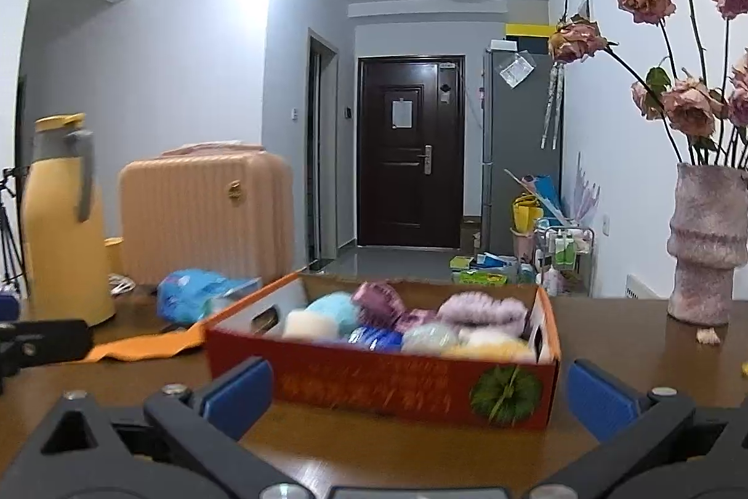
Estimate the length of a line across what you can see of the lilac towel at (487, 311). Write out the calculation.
Physical span ≈ 9.6 cm
Edge pixels: (444, 302), (525, 320)
Span in pixels = √((525 − 444)² + (320 − 302)²) = 83 px
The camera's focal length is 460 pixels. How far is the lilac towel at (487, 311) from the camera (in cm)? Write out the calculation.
Distance from the camera = focal length × physical span ÷ span in pixels = 460 × 9.6 ÷ 83 = 53.2 cm
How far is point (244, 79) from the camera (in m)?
2.66
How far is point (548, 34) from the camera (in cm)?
289.0
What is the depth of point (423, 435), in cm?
35.2
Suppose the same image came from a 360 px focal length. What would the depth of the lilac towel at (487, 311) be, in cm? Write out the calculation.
Distance from the camera = focal length × physical span ÷ span in pixels = 360 × 9.6 ÷ 83 = 41.6 cm
